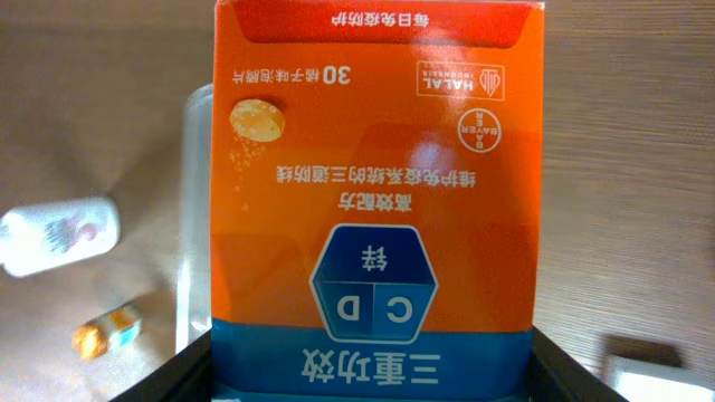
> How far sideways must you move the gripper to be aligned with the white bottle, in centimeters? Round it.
Lining my fingers up with the white bottle takes a sideways move of 29 cm left.
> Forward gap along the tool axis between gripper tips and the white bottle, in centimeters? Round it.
The remaining forward travel before the fingers are even with the white bottle is 23 cm.
